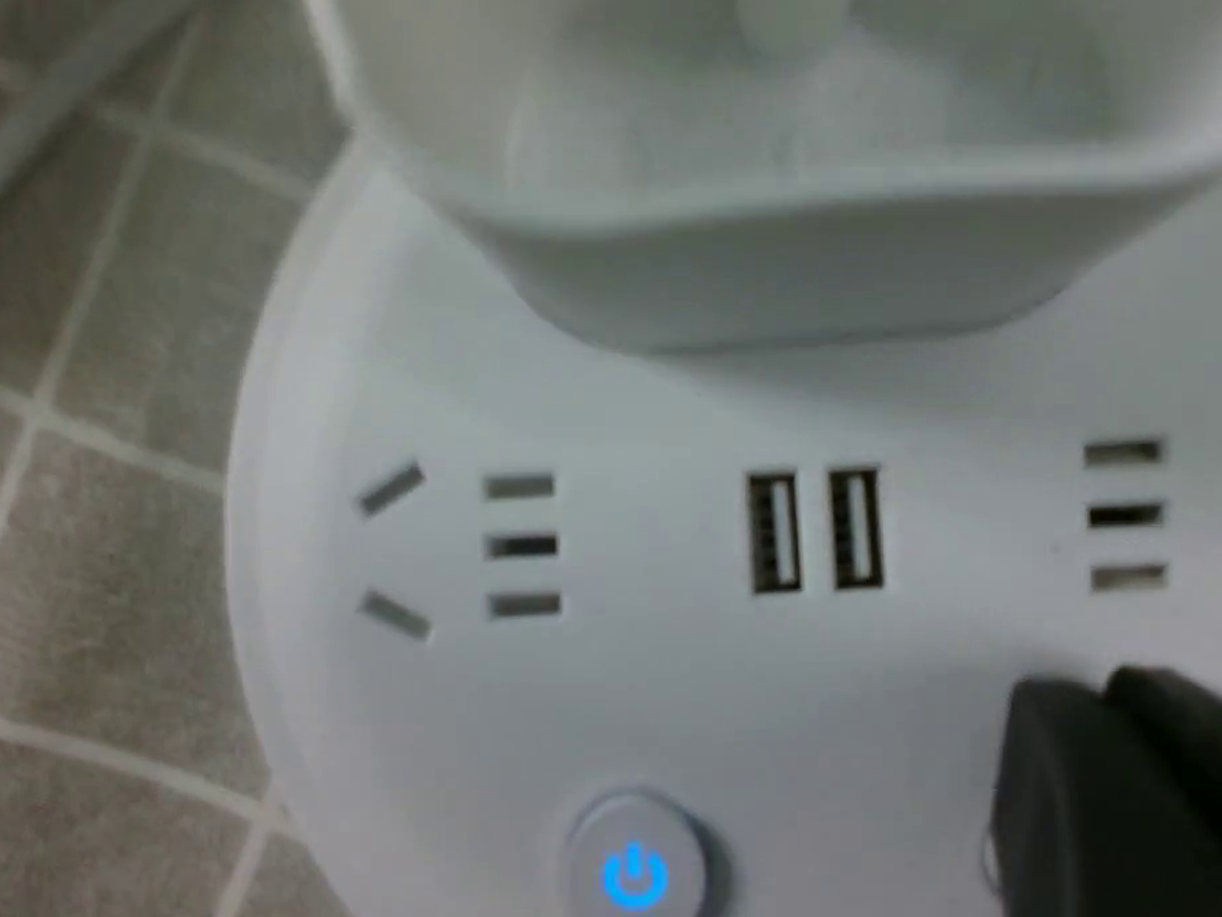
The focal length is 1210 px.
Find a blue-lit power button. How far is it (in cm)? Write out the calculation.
Location: (635, 854)
Endpoints: (566, 854), (702, 854)
Apparent span = 702 - 566 = 136 px
True span ≈ 1.4 cm
Distance from the camera = focal length · true span / apparent span = 1210 · 1.4 / 136 = 12.5 cm
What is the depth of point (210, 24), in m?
0.16
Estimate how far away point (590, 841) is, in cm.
12.3
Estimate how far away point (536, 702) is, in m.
0.13
